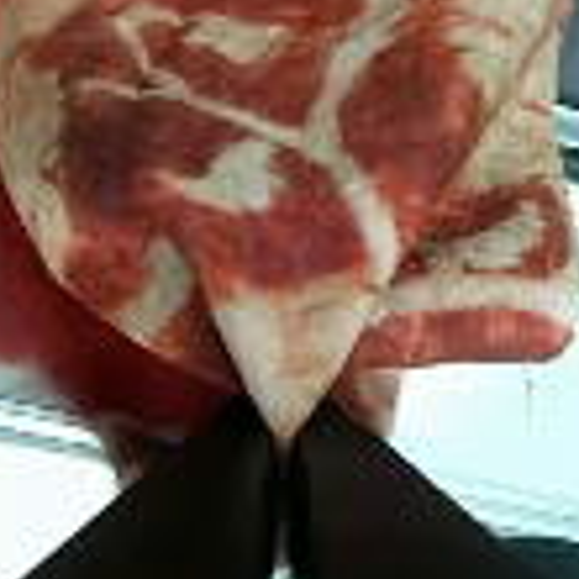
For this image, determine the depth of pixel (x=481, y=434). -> 17.8 inches.
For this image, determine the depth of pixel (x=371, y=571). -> 4.3 inches.
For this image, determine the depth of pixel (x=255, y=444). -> 5.5 inches.
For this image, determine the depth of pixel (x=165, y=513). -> 4.7 inches.
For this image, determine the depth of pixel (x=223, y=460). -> 5.3 inches.
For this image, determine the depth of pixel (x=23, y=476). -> 18.0 inches.
